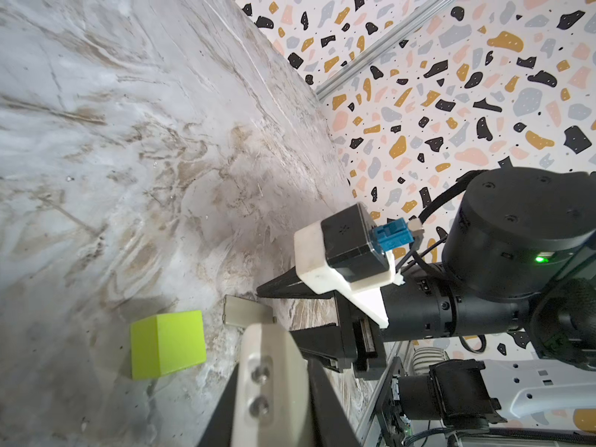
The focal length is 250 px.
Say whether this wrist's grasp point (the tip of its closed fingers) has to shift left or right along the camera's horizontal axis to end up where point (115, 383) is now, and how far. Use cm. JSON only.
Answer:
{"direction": "left", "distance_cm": 9.0}

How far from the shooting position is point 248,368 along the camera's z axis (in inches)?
2.65

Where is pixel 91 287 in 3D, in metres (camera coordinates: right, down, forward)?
(-0.118, 0.034, 0.131)

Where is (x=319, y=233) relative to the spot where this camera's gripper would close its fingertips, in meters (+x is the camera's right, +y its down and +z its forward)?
(0.021, -0.049, 0.056)

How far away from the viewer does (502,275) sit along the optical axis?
156 millimetres

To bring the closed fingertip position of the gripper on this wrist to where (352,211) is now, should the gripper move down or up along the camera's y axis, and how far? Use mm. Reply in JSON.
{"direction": "up", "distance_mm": 61}

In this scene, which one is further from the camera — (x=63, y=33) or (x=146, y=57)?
(x=146, y=57)

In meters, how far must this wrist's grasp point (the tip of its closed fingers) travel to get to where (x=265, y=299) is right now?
0.169

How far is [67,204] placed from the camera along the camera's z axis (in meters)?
0.135

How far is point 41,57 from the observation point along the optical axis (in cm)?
15.2

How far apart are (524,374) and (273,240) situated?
377 mm

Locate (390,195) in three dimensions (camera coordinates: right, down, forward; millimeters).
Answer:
(275, -78, 791)

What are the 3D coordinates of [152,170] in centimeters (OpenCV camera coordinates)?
(-11.8, -4.0, 19.5)

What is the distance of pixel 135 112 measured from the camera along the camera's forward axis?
20.1 cm

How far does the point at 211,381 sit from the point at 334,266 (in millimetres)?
125

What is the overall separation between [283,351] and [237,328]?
0.156 m

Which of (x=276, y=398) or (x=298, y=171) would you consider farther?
(x=298, y=171)

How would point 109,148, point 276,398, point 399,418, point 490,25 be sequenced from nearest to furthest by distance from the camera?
1. point 276,398
2. point 109,148
3. point 399,418
4. point 490,25

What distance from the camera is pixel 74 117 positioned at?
0.515ft

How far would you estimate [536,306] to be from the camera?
19.1cm

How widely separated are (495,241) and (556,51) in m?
0.791

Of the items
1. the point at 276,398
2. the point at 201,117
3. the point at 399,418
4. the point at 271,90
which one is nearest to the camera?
the point at 276,398

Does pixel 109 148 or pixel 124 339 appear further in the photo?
pixel 109 148

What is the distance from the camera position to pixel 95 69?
0.601ft

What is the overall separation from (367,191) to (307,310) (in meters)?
0.576

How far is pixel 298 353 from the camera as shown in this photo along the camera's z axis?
7.8 centimetres

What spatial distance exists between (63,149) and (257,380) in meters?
0.177
